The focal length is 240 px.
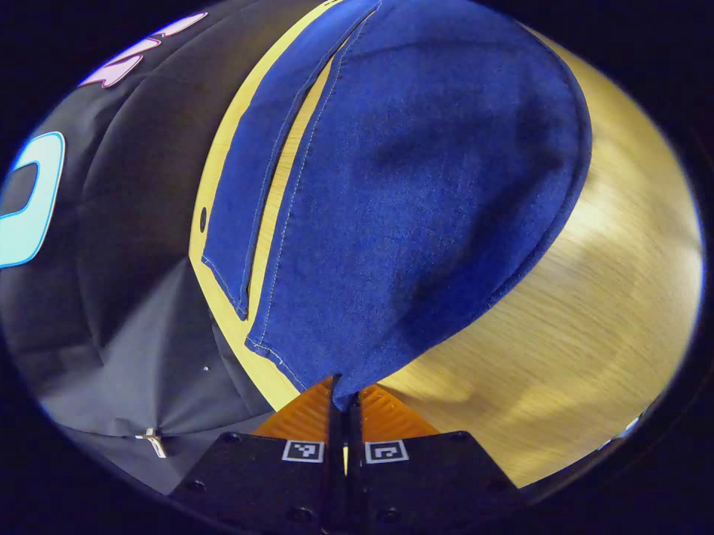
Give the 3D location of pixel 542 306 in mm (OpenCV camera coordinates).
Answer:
(72, 16, 70)

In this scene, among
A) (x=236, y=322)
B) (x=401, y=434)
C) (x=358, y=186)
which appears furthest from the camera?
(x=236, y=322)

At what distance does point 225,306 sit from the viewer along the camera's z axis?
0.959ft

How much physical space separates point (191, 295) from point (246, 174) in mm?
436

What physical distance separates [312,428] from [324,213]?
0.444ft

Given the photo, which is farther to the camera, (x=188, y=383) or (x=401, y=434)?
(x=188, y=383)

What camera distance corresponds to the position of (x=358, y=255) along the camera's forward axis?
0.131 metres

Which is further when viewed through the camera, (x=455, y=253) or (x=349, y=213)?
(x=349, y=213)

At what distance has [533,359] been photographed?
0.229 feet

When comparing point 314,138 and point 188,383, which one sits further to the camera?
point 188,383

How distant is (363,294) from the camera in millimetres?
128

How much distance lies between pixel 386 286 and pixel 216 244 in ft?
0.917

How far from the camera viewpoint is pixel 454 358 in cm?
9.4

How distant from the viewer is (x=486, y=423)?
7.8 centimetres

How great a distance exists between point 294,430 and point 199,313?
564mm

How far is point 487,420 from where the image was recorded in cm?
7.8

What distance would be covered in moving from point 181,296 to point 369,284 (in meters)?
0.568

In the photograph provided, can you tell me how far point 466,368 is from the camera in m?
0.090

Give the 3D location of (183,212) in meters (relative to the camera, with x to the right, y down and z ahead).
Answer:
(-0.414, -0.152, 0.447)

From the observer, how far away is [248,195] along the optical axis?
0.758 feet

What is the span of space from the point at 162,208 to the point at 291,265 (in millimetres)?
469

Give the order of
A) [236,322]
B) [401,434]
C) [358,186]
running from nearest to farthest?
[401,434] → [358,186] → [236,322]

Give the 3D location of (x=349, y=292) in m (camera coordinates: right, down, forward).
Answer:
(-0.004, 0.016, 0.135)
